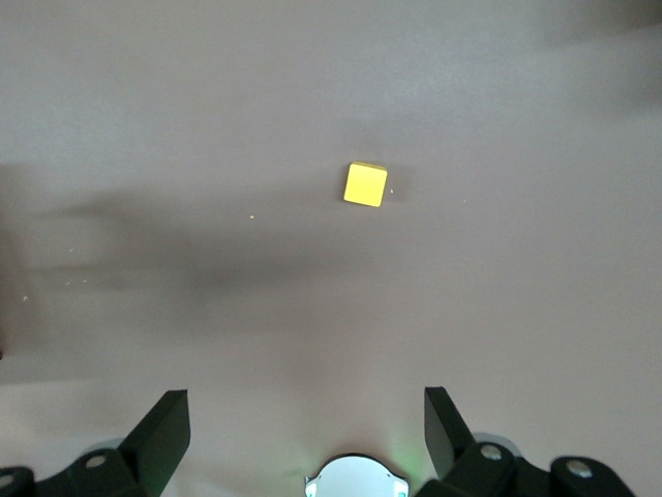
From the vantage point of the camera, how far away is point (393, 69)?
527 millimetres

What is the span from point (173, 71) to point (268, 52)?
5.45 inches

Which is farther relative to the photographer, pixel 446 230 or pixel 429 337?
pixel 429 337

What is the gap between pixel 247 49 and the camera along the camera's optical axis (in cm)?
53.6

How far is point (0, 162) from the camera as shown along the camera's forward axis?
0.618m

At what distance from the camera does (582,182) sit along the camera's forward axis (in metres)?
0.545

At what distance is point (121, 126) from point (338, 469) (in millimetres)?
665

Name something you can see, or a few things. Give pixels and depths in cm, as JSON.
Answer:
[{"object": "block", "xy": [365, 184], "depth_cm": 53.3}]

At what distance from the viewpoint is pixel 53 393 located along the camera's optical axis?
0.749 meters

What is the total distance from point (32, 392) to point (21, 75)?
0.567 meters

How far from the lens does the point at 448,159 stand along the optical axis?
21.82 inches

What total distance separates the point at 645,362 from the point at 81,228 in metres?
0.915

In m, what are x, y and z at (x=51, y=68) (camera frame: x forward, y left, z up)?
(0.569, 0.405, 0.260)

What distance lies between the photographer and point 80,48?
21.92 inches

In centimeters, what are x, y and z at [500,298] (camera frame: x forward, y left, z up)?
(60.7, -25.3, -7.4)

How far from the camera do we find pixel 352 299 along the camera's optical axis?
0.632 metres

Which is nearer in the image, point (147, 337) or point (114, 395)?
point (147, 337)

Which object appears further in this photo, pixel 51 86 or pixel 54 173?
pixel 54 173
